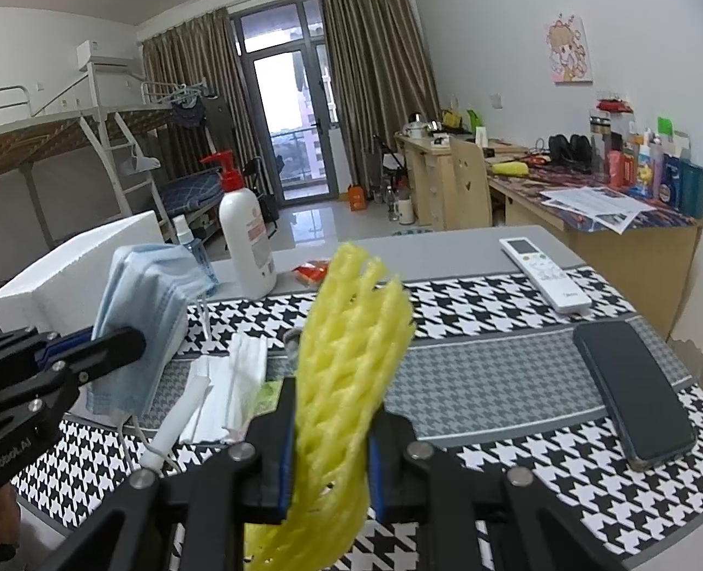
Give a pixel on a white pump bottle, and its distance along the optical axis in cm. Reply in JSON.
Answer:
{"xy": [247, 236], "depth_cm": 39.2}

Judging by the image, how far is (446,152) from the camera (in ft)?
5.225

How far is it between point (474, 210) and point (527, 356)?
948 millimetres

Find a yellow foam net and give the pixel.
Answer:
(351,367)

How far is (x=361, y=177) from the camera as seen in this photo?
356.7cm

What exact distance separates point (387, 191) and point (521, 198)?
250.9 centimetres

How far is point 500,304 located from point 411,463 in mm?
310

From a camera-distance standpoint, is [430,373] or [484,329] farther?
[484,329]

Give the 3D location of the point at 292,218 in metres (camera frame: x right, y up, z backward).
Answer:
(-0.618, 0.709, -3.447)

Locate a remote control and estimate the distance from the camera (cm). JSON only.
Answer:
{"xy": [544, 272], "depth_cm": 35.5}

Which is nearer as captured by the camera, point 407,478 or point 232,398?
point 407,478

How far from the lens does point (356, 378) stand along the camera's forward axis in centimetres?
9.1

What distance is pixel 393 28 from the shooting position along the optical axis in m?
2.816

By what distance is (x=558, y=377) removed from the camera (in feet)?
0.772

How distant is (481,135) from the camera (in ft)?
5.251

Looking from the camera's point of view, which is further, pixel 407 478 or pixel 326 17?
pixel 326 17

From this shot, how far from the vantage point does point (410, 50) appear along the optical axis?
9.582ft

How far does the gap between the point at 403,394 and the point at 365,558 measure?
135 millimetres

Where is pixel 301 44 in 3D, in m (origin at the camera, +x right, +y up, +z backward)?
(-0.508, 2.758, -3.058)

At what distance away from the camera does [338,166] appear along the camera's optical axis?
3.687 m

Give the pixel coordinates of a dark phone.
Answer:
(634, 394)
